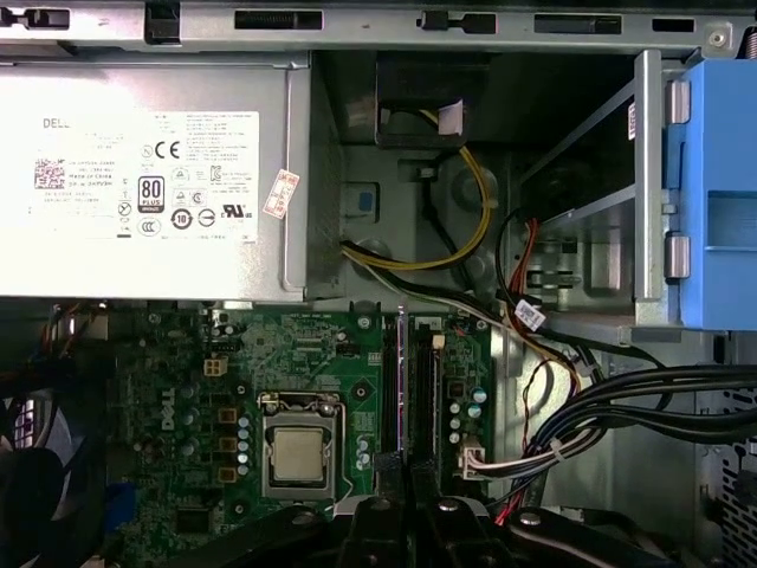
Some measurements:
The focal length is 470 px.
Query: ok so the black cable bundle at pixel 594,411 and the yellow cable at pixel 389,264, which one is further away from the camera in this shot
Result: yellow cable
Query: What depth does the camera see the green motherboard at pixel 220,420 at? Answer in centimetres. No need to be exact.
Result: 29
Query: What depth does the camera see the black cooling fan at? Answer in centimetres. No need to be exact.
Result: 21
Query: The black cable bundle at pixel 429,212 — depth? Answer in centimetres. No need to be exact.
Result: 30
